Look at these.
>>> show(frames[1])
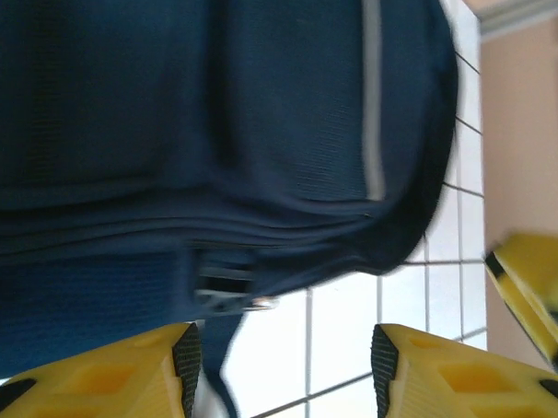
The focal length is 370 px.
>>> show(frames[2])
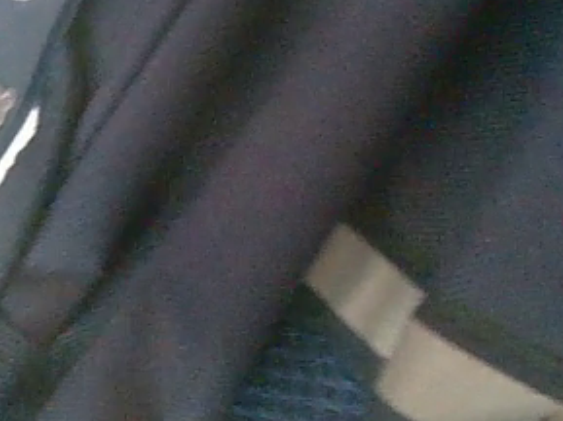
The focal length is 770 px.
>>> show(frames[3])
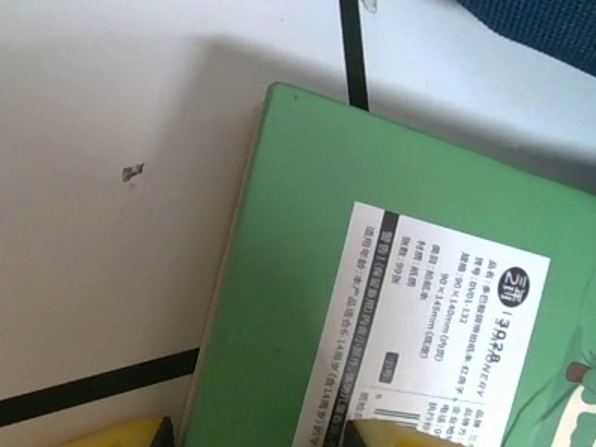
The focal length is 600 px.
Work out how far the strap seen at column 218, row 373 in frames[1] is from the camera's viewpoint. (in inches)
8.8 inches

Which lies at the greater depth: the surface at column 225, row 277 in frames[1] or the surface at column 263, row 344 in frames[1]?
the surface at column 263, row 344 in frames[1]

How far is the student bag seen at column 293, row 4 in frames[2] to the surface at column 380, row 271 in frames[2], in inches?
1.6 inches

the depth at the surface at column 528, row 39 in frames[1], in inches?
23.8 inches

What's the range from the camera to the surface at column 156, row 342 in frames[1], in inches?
3.1 inches

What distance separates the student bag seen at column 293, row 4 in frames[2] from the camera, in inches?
4.4 inches

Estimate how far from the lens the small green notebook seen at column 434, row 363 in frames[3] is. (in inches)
3.8 inches

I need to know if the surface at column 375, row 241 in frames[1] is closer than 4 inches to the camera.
nope

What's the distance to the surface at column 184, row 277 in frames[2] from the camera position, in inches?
4.5 inches

